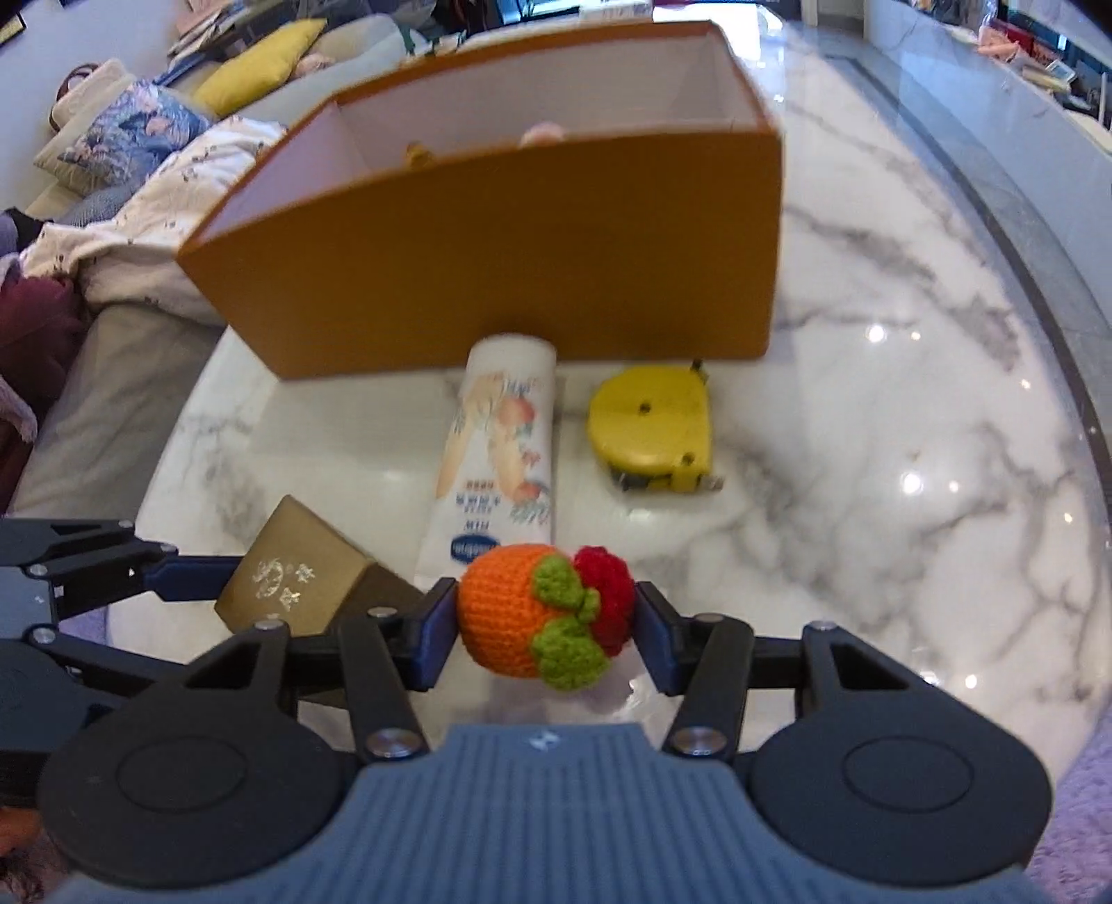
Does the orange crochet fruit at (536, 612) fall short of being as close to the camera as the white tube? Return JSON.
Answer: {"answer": "no"}
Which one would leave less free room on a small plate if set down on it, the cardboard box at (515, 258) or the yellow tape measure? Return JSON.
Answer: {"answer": "the cardboard box"}
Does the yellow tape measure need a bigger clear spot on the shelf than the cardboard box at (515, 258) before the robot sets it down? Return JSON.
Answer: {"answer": "no"}
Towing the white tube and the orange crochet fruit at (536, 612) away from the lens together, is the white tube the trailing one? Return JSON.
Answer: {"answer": "no"}
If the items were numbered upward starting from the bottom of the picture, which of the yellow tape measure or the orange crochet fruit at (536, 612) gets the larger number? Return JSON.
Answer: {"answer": "the yellow tape measure"}
